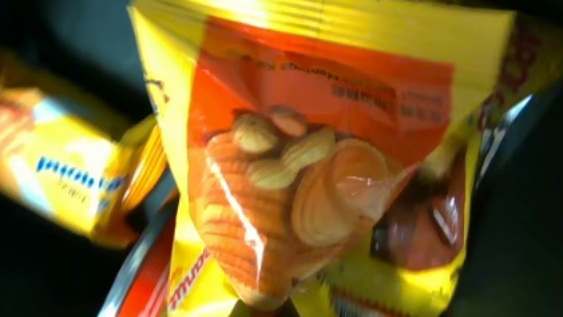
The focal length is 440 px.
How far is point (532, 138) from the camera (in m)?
0.151
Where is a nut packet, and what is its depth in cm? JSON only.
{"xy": [51, 157], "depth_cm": 16.0}
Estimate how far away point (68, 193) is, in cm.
16.5
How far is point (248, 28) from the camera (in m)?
0.090
